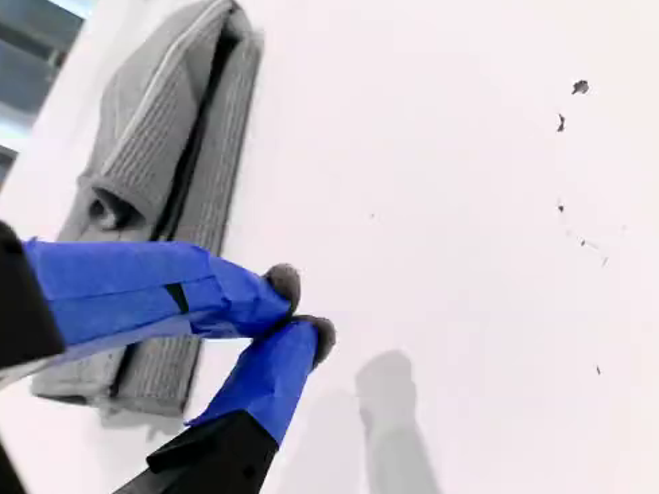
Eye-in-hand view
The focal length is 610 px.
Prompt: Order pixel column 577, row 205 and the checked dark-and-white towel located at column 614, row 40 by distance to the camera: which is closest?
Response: No checked dark-and-white towel visible

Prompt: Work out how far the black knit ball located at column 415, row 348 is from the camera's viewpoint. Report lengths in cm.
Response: Not found

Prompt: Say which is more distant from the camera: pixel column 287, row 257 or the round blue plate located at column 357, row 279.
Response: No round blue plate in view

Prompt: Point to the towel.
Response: column 170, row 119

